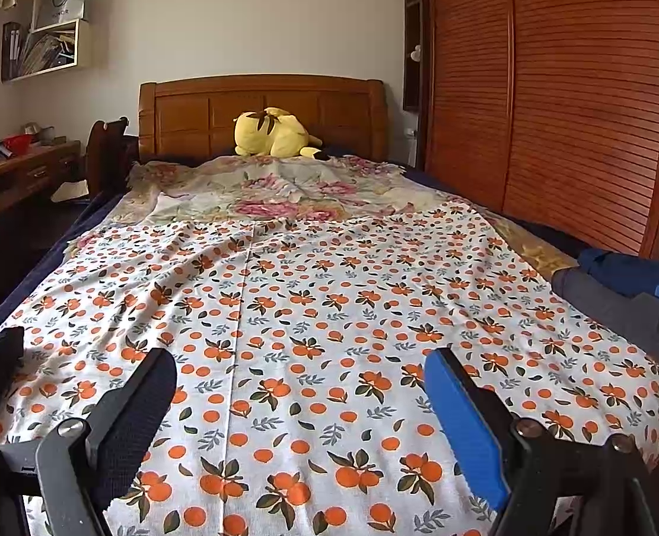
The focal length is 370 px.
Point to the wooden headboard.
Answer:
(261, 104)

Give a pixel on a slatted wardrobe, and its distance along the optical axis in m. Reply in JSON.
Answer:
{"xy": [546, 86], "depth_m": 0.929}

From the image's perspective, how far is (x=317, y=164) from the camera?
5.391 ft

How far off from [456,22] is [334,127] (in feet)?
3.018

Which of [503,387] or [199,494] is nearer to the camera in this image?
[199,494]

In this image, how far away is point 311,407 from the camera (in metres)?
0.406

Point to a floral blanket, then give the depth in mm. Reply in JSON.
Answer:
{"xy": [285, 187], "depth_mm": 1386}

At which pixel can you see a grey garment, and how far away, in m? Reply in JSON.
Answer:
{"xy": [605, 300], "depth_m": 0.528}

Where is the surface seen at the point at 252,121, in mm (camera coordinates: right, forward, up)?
(-364, 1636, 707)

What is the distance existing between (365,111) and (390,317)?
172.8 cm

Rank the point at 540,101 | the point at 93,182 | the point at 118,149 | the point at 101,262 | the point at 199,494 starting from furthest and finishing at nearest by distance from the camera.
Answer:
the point at 118,149 → the point at 93,182 → the point at 540,101 → the point at 101,262 → the point at 199,494

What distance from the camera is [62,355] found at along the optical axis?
0.428 m

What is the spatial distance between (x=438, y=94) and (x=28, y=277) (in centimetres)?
182.7

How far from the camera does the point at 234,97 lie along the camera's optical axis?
178.2 centimetres

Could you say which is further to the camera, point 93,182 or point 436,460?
point 93,182

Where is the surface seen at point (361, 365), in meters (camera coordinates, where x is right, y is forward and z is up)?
(0.045, 0.485, -0.133)

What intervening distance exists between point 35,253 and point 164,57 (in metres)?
1.316

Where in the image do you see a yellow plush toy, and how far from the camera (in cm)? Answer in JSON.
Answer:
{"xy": [273, 134], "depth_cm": 168.8}

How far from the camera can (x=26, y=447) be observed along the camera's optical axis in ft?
0.186

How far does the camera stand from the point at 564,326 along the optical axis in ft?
1.853

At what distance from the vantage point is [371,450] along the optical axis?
1.136 ft

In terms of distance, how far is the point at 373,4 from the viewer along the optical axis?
1.789 metres
